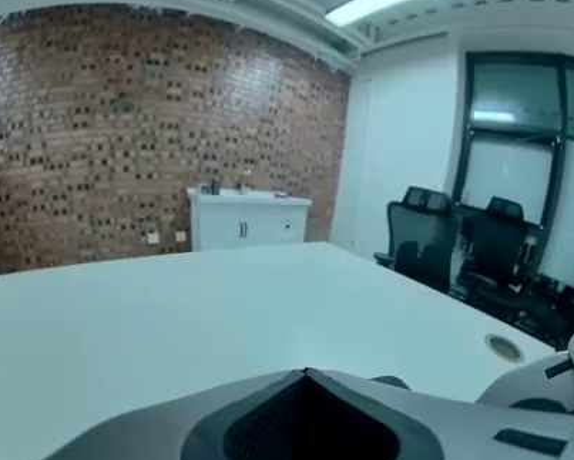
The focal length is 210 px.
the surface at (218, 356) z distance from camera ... 19 centimetres
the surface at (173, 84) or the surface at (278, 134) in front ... the surface at (173, 84)
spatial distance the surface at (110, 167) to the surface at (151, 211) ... 50 centimetres
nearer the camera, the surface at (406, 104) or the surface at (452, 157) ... the surface at (452, 157)
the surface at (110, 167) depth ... 149 centimetres
